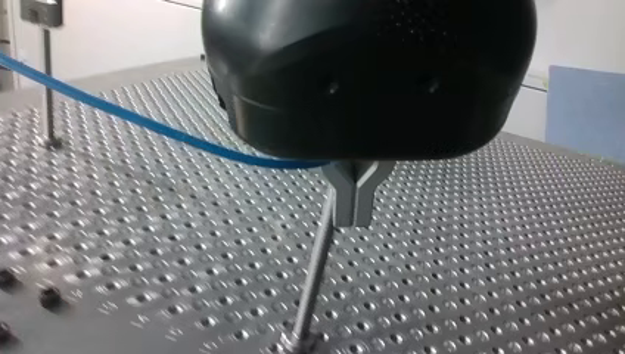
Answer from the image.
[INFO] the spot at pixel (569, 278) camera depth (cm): 37
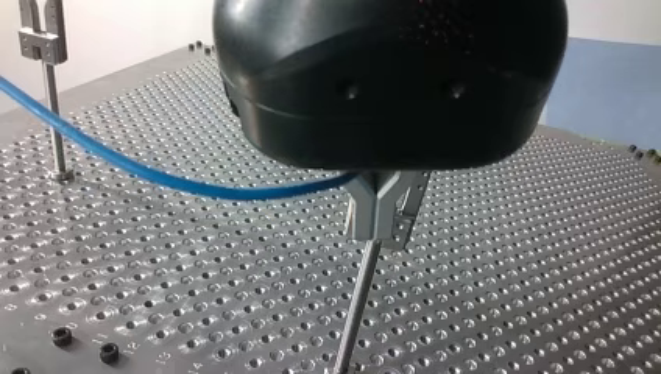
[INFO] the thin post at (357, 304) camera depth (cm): 25
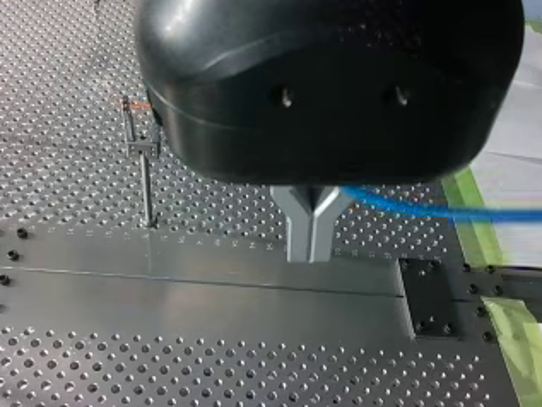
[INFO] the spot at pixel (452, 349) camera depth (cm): 54
